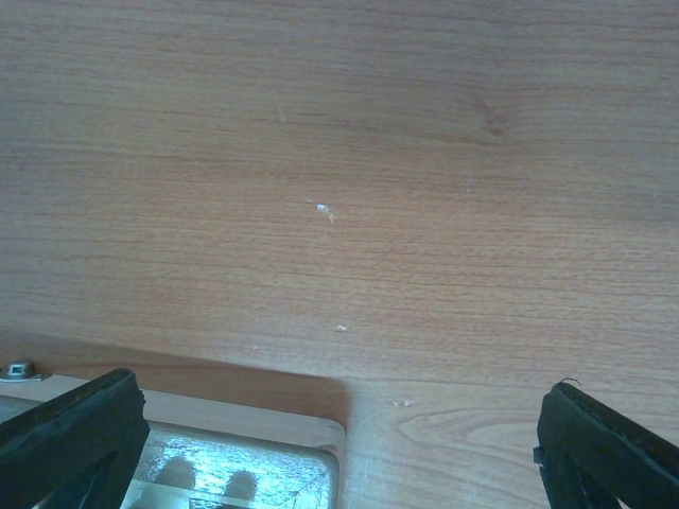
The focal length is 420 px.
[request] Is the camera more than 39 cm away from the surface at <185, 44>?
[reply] no
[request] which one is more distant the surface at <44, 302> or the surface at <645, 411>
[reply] surface at <44, 302>
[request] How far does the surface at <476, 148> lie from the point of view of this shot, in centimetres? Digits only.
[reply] 15.0
